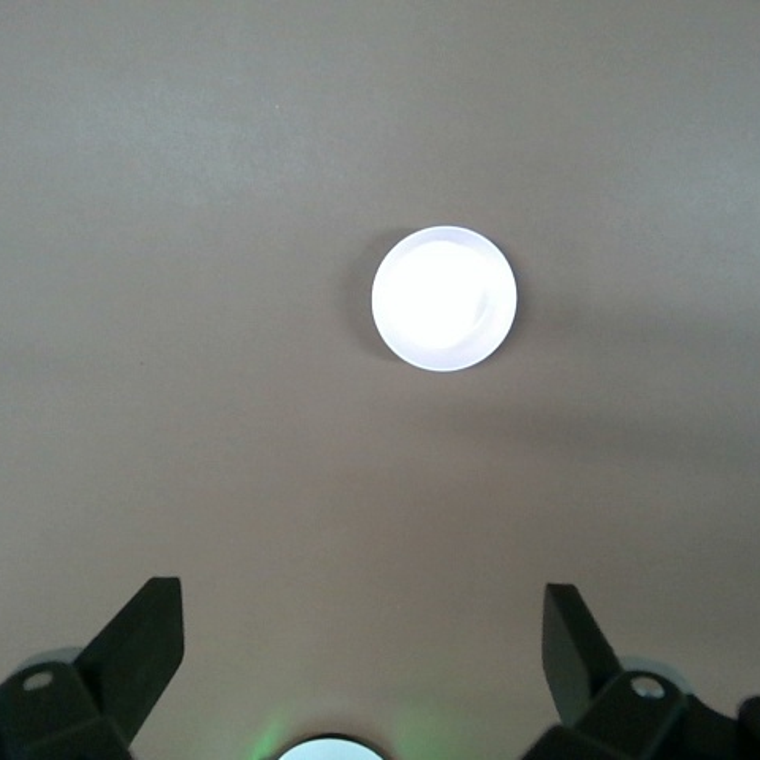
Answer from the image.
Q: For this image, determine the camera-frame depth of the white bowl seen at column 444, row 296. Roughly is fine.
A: Around 54 cm.
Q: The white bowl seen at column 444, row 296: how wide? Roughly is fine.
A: Around 13 cm.
